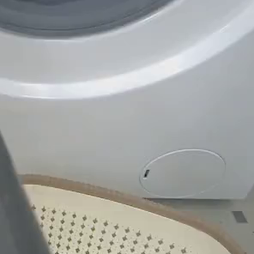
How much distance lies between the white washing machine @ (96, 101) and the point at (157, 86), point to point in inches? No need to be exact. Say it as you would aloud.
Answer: Three inches
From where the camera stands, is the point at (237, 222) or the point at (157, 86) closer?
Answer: The point at (157, 86)
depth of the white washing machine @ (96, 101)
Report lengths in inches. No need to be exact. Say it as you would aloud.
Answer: Twenty-two inches
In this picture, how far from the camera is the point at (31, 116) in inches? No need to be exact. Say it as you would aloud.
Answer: Twenty-one inches
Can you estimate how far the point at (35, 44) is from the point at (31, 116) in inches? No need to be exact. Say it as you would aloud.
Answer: Four inches
